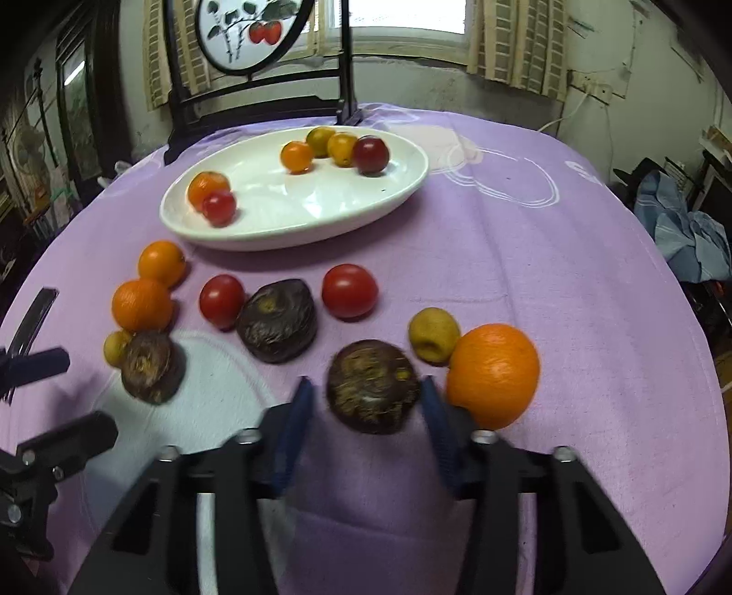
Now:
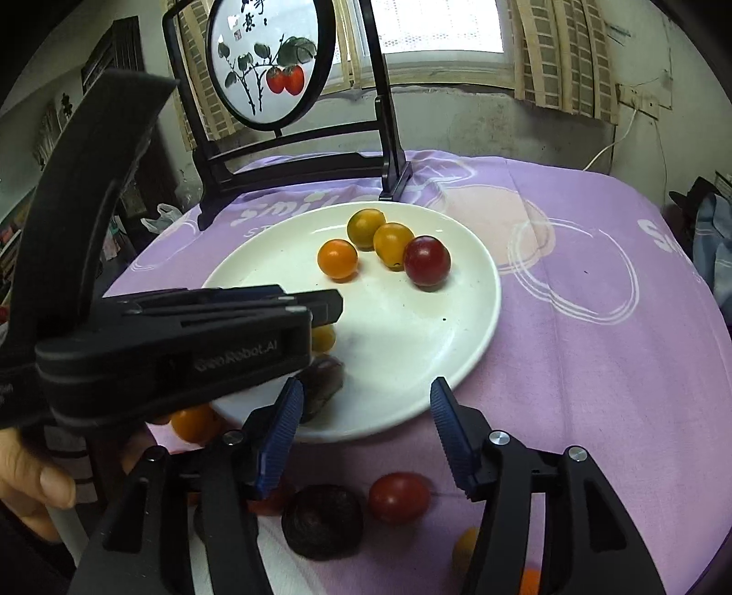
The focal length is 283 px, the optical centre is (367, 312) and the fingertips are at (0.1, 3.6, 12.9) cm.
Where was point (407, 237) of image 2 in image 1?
[355, 141]
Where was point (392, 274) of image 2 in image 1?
[341, 169]
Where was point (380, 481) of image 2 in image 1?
[332, 272]
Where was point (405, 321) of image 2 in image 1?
[350, 192]
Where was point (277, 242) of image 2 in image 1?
[241, 155]
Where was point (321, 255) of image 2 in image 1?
[283, 152]
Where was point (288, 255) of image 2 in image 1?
[250, 161]
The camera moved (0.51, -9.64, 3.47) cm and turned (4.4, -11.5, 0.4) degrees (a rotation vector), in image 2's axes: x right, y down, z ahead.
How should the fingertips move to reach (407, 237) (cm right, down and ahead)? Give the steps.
In image 1: (355, 141)
Lens distortion: too large to triangulate
Depth ≈ 23.6 cm
Right of the camera ≈ 3.5 cm
Down from the camera ≈ -6.4 cm
Offset = (right, down, depth) - fingertips = (3.5, -6.4, 23.6) - (0.1, 3.6, 12.9) = (3.4, -10.0, 10.7) cm
Between the fingers? no
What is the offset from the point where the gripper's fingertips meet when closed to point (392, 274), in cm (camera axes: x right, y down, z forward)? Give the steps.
In image 1: (341, 169)
Lens distortion: too large to triangulate
Depth ≈ 24.8 cm
Right of the camera = (x - centre x) × depth / focal length = (392 - 367) × 24.8 / 283 = 2.2 cm
Down from the camera = (y - centre y) × depth / focal length = (274 - 312) × 24.8 / 283 = -3.3 cm
Offset = (right, down, depth) - fingertips = (2.2, -3.3, 24.8) - (0.1, 3.6, 12.9) = (2.1, -6.9, 11.9) cm
Between the fingers? no
